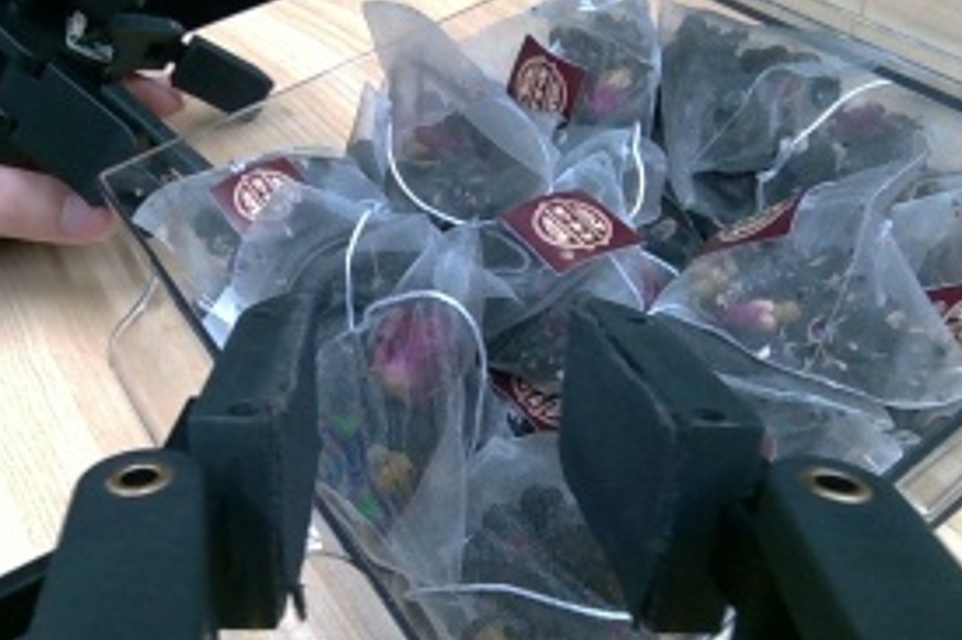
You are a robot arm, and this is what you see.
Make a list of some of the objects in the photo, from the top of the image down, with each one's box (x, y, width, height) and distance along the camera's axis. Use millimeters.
mesh tea bag: [364, 0, 192, 224], 161 mm
mesh tea bag: [661, 3, 266, 224], 166 mm
mesh tea bag: [346, 84, 46, 105], 180 mm
mesh tea bag: [553, 126, 115, 101], 162 mm
mesh tea bag: [486, 189, 189, 206], 140 mm
mesh tea bag: [318, 241, 172, 340], 131 mm
mesh tea bag: [721, 374, 182, 98], 127 mm

